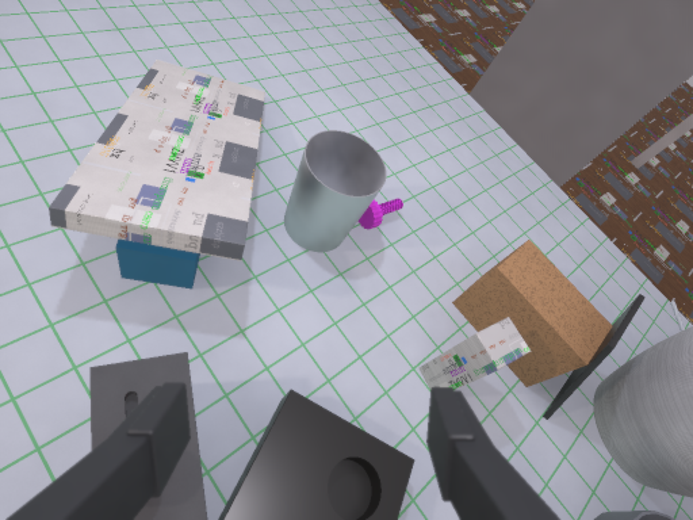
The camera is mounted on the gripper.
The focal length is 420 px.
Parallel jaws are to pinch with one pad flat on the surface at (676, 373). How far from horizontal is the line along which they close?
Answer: 3°
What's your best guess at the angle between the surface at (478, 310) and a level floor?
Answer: 90°
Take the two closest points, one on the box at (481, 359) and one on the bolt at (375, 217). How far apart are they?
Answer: 134 mm
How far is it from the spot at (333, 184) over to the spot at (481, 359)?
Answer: 204 mm
